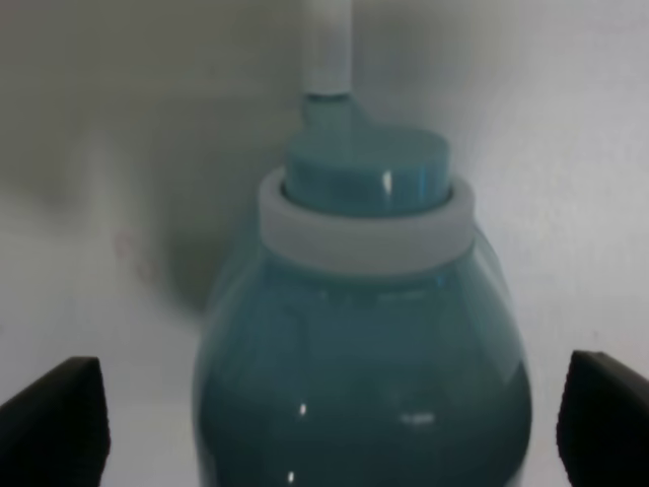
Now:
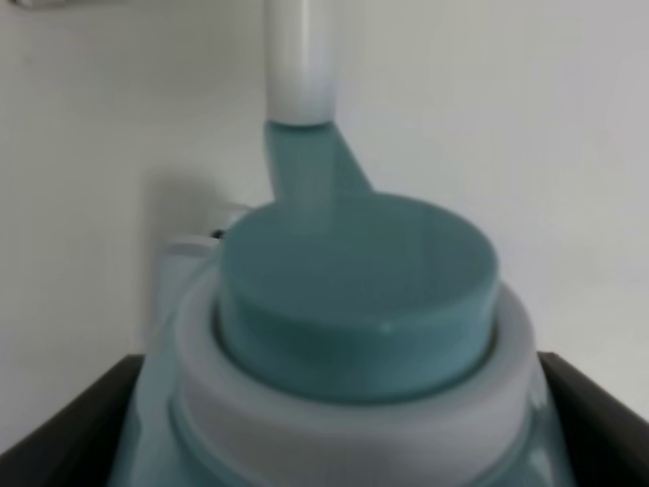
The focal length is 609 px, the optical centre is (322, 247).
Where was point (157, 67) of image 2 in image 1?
out of view
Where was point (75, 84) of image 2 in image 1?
out of view
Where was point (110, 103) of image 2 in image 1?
out of view
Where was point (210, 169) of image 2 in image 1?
out of view
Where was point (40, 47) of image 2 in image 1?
out of view
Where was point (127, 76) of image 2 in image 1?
out of view
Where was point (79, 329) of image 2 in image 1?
out of view
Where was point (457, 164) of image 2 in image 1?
out of view
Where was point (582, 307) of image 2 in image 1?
[553, 91]
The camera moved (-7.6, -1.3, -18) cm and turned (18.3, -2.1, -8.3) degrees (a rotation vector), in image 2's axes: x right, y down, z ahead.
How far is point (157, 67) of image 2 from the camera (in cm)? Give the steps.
Match in image 1: out of view, so can't triangulate
Depth ≈ 34.6 cm
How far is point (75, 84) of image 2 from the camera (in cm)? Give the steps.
Match in image 1: out of view, so can't triangulate
Depth ≈ 35.2 cm
